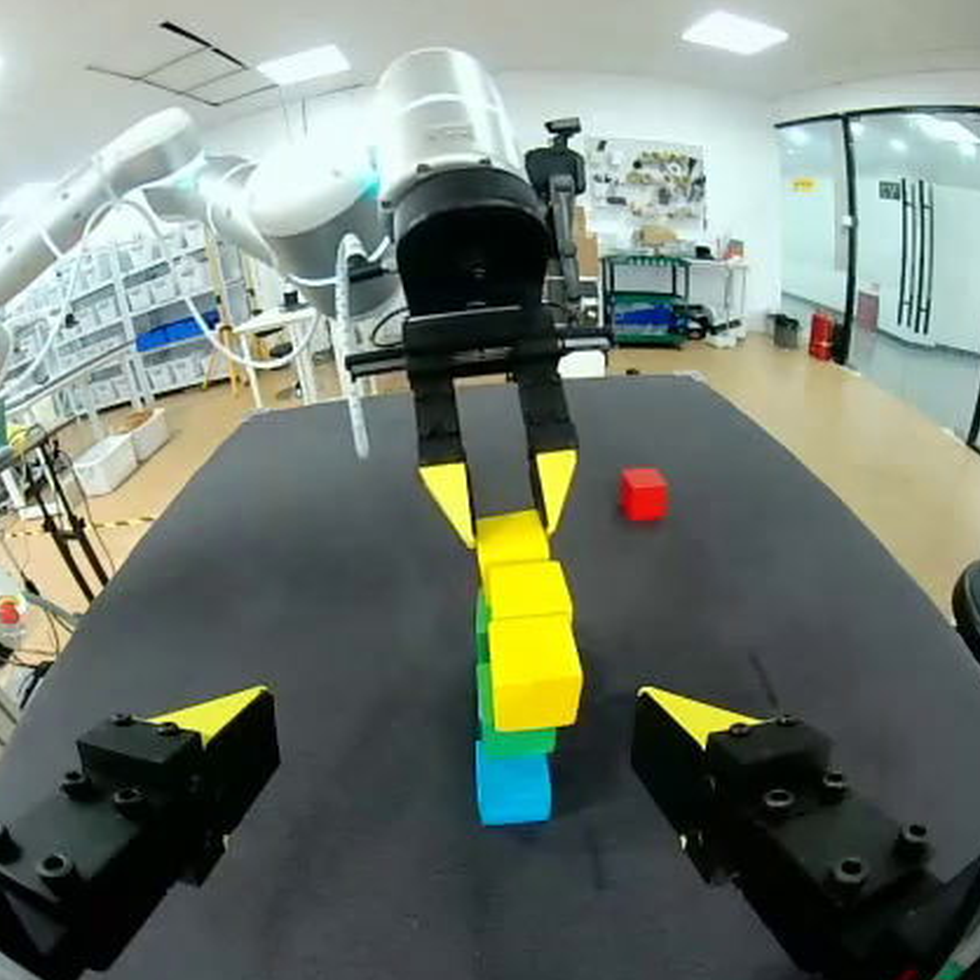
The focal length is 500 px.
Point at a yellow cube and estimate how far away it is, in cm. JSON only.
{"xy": [533, 650], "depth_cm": 16.6}
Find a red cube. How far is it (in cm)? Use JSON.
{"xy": [641, 486], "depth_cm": 36.7}
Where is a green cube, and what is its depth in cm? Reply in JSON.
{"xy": [500, 744], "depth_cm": 18.6}
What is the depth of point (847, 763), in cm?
17.7
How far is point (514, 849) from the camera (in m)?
0.18
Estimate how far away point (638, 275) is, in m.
3.61
